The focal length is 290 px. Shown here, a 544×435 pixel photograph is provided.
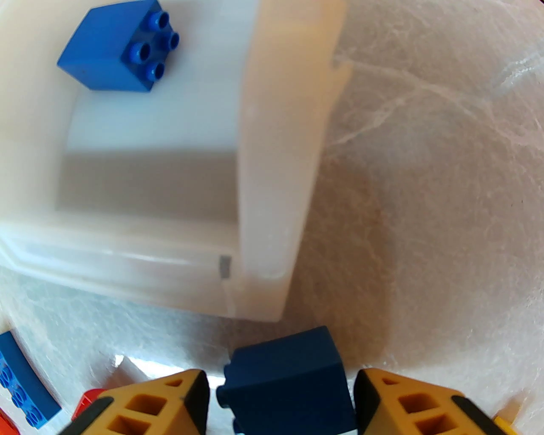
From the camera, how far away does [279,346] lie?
0.326ft

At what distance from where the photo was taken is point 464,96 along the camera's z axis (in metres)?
0.104

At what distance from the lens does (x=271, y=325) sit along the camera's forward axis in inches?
4.27

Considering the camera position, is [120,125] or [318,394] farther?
[120,125]

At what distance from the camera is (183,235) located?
0.102 metres

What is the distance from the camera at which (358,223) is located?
0.350ft

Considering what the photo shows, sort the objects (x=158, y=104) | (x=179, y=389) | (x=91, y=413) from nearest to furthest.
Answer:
(x=91, y=413) → (x=179, y=389) → (x=158, y=104)

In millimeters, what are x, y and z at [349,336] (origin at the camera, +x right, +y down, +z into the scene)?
(31, 42, 108)

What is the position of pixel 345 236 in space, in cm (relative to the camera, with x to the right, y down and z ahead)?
(2.7, 0.1, 10.7)

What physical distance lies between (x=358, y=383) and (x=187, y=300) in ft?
0.209

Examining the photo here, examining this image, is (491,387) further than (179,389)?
Yes

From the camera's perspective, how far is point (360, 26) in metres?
0.103

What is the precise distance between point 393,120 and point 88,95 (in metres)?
0.141

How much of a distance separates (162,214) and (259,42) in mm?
82

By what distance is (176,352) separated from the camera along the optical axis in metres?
0.110

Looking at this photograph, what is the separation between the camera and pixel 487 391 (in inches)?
4.32

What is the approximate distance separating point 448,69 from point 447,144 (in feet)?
0.144

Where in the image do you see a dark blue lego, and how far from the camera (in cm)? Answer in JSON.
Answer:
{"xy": [288, 365], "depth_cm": 8.3}
